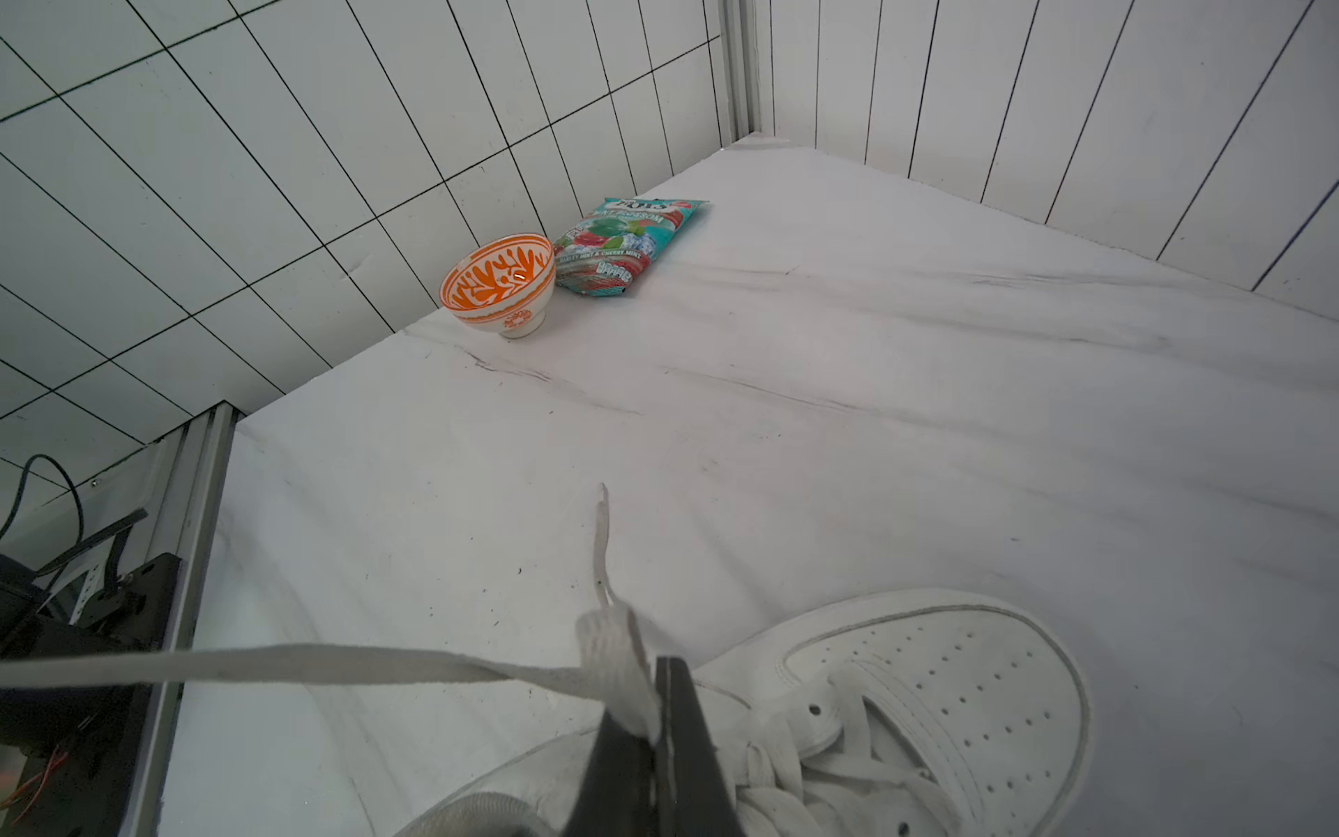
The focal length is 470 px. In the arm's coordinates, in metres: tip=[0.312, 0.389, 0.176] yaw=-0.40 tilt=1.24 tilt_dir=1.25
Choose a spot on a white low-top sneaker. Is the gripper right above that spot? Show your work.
White low-top sneaker: at (941, 675)
Where the gripper would land: (729, 802)
Offset right in the image ≈ 0.084 m
Offset up in the image ≈ 0.026 m
Image right, in the arm's axes = (cos(yaw), sin(yaw)) = (cos(-0.40), sin(-0.40)) = (0.921, -0.389)
Image up, in the arm's axes = (-sin(yaw), cos(yaw)) = (0.389, 0.921)
Move = offset right · image right + offset up · image up = 0.084 · (0.921, -0.389) + 0.026 · (0.389, 0.921) = (0.087, -0.009) m
Target = tip + move = (0.312, 0.389) + (0.087, -0.009) = (0.399, 0.380) m
Distance to move = √(0.087² + (-0.009)²) = 0.087 m
Lined up (within 0.02 m)? 0.087 ≥ 0.02, so no
